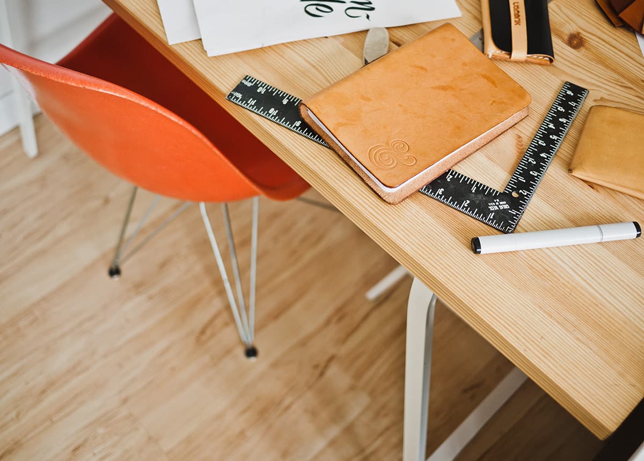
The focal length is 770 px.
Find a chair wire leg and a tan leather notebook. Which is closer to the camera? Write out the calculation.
Chair wire leg: pixel (253, 268), depth ≈ 118.0 cm
Tan leather notebook: pixel (417, 110), depth ≈ 76.3 cm
Compare the depths: 76.3 < 118.0
Answer: tan leather notebook
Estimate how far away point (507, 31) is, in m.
0.843
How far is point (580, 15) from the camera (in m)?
0.896
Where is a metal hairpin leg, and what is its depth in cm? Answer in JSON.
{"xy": [239, 302], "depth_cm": 125.4}
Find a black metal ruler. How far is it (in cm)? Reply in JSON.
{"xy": [451, 180], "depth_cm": 76.2}
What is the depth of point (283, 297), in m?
1.279
